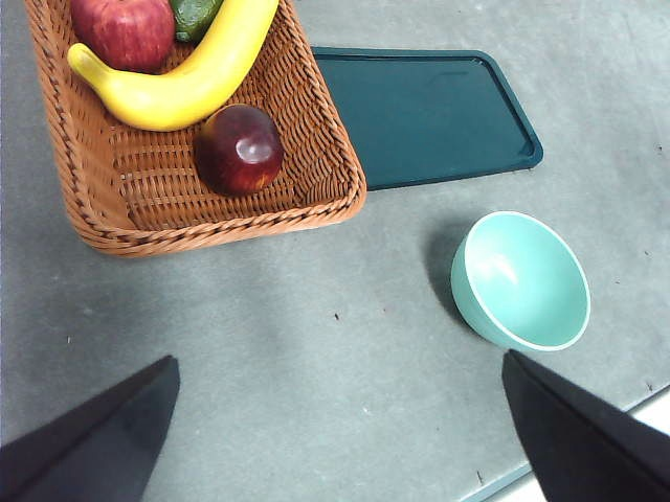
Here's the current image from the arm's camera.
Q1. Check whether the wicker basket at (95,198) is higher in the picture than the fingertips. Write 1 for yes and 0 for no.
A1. 1.

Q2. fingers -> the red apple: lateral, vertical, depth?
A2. 15.0 cm left; 9.9 cm up; 25.2 cm forward.

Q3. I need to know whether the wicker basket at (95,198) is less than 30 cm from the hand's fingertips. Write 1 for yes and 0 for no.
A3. 1

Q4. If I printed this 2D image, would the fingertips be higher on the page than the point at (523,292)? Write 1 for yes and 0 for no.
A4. 0.

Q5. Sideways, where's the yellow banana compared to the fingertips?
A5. 11.9 cm left.

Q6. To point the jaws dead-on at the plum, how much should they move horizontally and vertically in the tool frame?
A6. 7.2 cm left; 2.4 cm up.

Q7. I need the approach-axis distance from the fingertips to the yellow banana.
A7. Roughly 26.0 cm.

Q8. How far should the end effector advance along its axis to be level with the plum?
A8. Roughly 22.2 cm.

